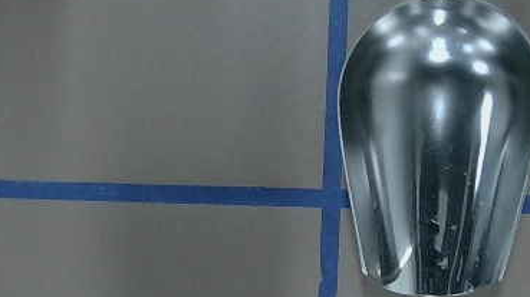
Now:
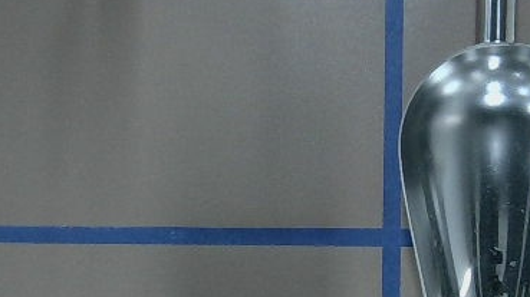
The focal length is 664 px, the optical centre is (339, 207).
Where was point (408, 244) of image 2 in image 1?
[347, 206]
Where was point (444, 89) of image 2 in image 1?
[387, 44]
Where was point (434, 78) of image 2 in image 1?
[376, 31]
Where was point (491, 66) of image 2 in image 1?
[437, 21]
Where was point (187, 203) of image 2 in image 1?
[118, 158]
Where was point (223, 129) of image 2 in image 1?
[158, 81]
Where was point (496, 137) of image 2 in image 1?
[440, 96]
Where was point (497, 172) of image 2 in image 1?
[440, 133]
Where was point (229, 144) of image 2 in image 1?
[163, 97]
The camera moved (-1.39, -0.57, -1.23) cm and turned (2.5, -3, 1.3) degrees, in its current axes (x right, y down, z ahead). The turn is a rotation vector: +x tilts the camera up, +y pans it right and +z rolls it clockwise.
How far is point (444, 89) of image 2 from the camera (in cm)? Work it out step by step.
In image 1: (387, 44)
Lens distortion: small
Corrected for the turn = (387, 44) rotated by (-2.5, 3, -1.3) degrees = (418, 72)
Shift in x = 418 - 444 = -26 px
Pixels from centre = 418 - 339 = 79 px
Depth = (focal length * move right - pixels from centre * move ahead) / shift = (664 * (-1.39) - 79 * (-1.23)) / (-26) = (-922.96 - (-97.17)) / (-26) = -825.79 / (-26) = 31.8 cm
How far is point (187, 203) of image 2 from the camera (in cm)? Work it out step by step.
In image 1: (118, 158)
Lens distortion: small
Corrected for the turn = (118, 158) rotated by (-2.5, 3, -1.3) degrees = (156, 192)
Shift in x = 156 - 187 = -31 px
Pixels from centre = 156 - 339 = -183 px
Depth = (focal length * move right - pixels from centre * move ahead) / shift = (664 * (-1.39) - (-183) * (-1.23)) / (-31) = (-922.96 - 225.09) / (-31) = -1148.05 / (-31) = 37.0 cm
